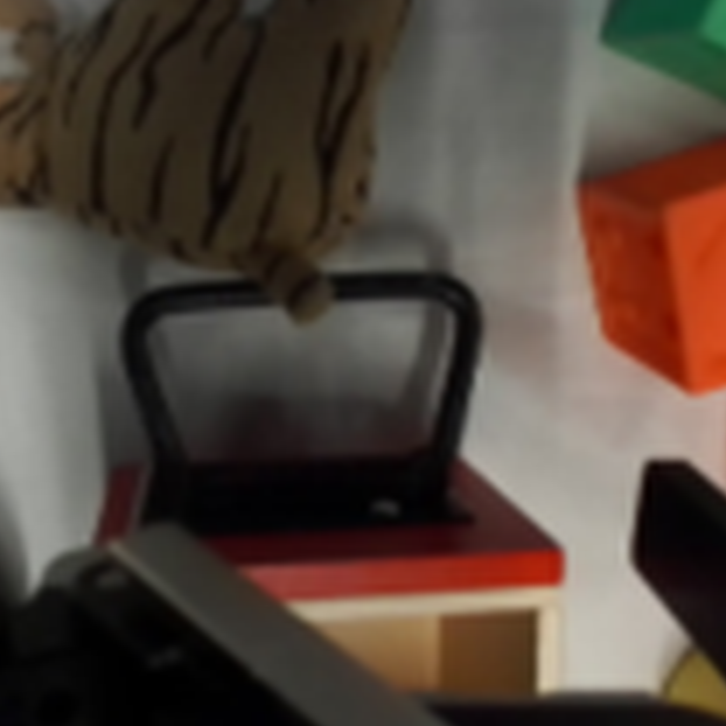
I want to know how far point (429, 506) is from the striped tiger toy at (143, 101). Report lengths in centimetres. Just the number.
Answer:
13.5
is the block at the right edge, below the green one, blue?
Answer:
No, it's orange.
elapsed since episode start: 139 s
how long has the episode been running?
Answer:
It has been running for 139 s.
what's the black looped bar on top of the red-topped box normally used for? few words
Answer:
gripping or lifting it
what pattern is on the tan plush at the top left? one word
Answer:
Stripes
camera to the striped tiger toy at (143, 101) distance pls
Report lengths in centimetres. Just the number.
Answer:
19.3
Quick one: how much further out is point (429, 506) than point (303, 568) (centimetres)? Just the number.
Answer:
3.7
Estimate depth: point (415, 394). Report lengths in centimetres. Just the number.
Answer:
29.3
